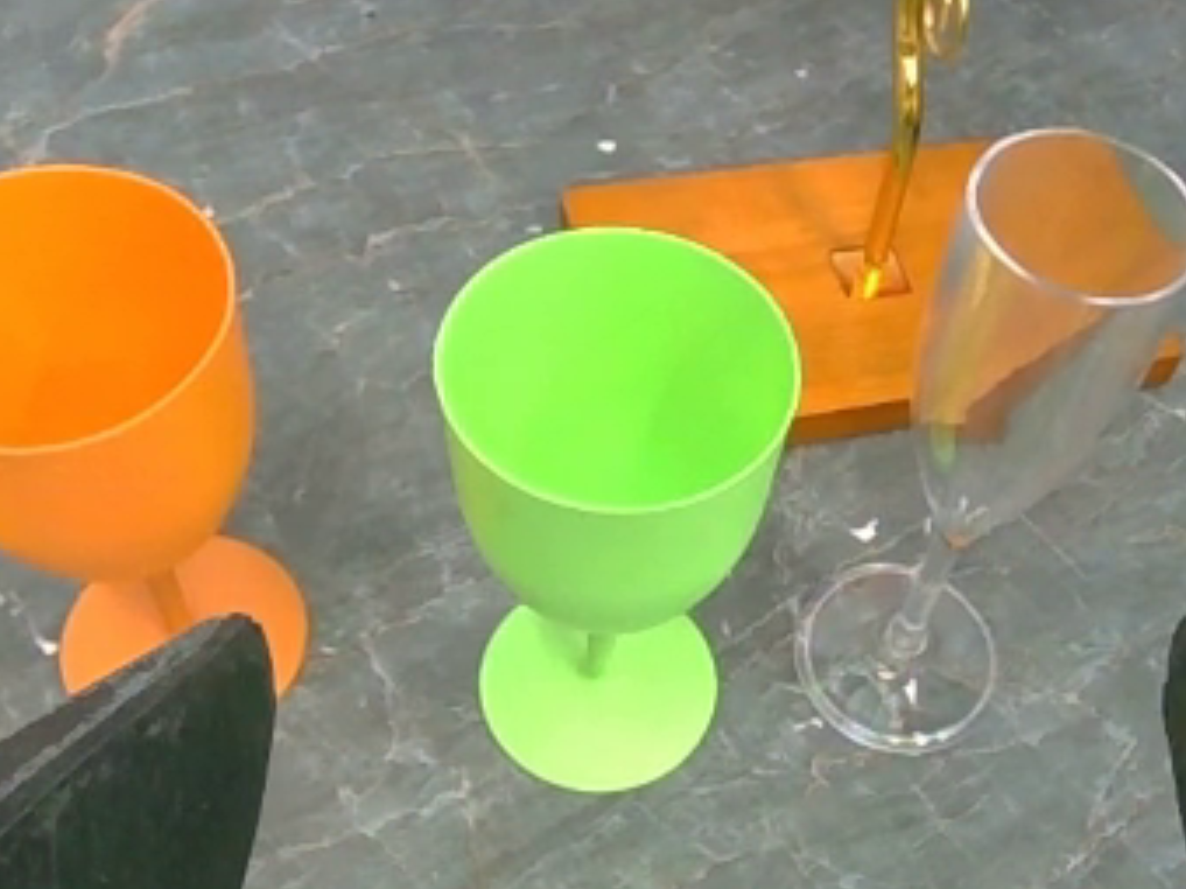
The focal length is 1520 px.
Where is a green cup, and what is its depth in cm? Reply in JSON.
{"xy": [617, 341], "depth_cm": 39.1}
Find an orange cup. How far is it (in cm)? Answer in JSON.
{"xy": [50, 351], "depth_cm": 39.2}
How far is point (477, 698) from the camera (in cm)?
47.7
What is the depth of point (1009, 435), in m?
0.36
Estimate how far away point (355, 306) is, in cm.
55.8
